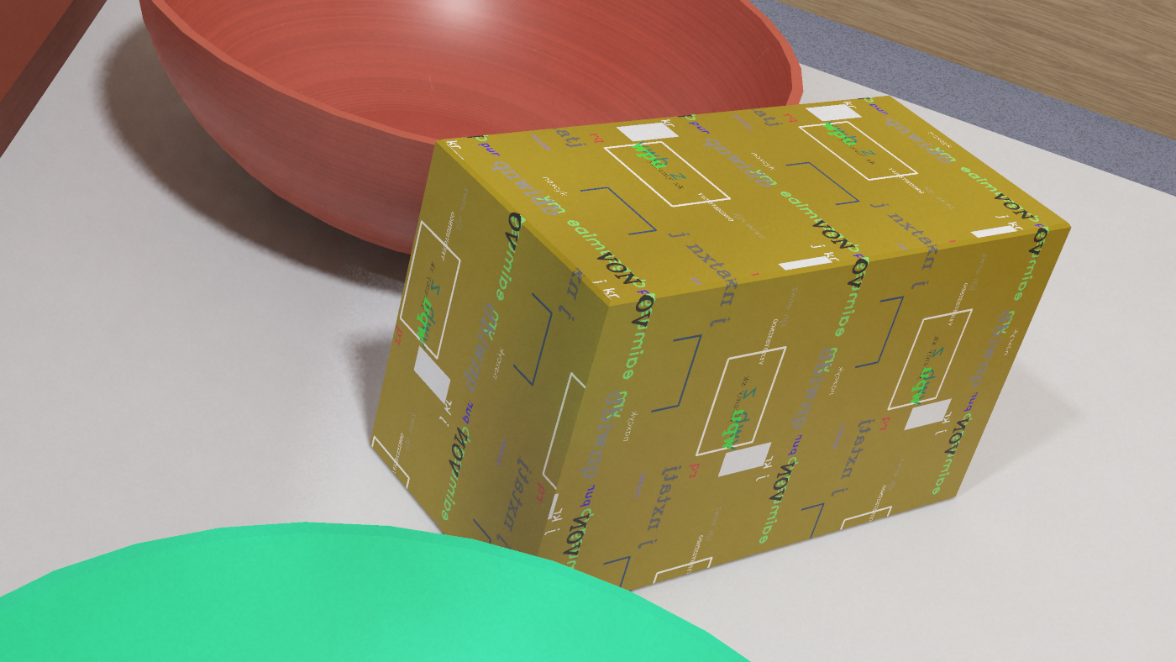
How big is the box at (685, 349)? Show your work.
True size ≈ 14.4 cm
Opposite edges: (383, 379), (1032, 315)
Apparent size = √((1032 − 383)² + (379 − 315)²) = 652 px
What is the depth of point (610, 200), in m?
0.363
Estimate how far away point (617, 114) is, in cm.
54.5
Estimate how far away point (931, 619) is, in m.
0.403
